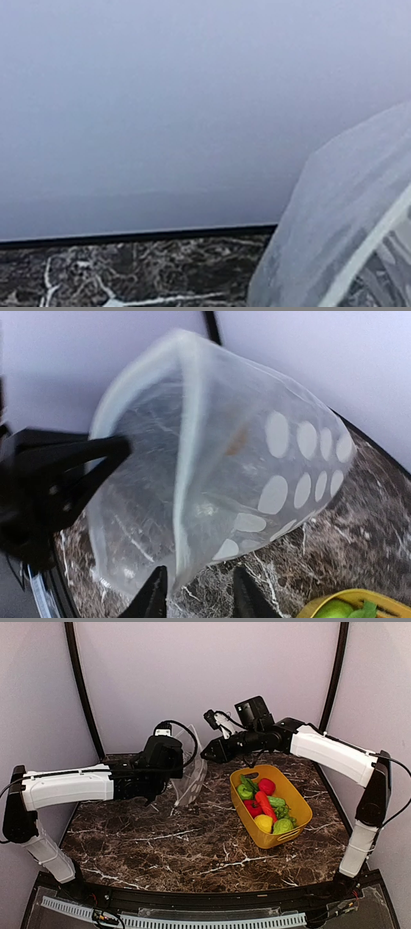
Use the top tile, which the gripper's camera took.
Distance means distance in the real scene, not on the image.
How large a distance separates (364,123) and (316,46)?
97 millimetres

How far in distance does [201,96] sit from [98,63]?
0.332 ft

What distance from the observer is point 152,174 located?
0.550 m

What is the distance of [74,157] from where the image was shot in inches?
21.12

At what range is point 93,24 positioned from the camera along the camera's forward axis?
468 millimetres

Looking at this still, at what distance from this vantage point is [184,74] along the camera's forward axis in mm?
496

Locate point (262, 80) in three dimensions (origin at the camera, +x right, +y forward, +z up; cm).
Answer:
(5.3, 50.1, 6.9)

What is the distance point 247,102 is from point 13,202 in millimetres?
273

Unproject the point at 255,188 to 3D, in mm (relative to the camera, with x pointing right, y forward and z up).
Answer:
(52, 563, -37)

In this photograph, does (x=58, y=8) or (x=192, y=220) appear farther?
(x=192, y=220)

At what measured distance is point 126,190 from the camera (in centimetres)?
55.9

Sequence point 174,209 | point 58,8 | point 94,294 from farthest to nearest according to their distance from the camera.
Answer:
point 174,209, point 94,294, point 58,8

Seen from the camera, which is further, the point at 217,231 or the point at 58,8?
the point at 217,231

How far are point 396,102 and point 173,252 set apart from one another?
27.0cm

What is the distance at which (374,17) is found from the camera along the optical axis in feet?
1.544

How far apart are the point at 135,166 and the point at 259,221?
14.9cm

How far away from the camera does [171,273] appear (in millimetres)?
507

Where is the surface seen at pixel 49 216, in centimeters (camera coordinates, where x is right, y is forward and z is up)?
(-17.2, 57.4, -6.7)

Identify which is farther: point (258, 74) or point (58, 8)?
point (258, 74)

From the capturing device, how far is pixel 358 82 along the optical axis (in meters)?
0.503

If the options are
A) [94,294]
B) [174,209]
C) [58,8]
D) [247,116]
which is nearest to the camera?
[58,8]

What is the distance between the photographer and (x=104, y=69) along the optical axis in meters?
0.490

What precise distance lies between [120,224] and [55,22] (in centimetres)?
23.2
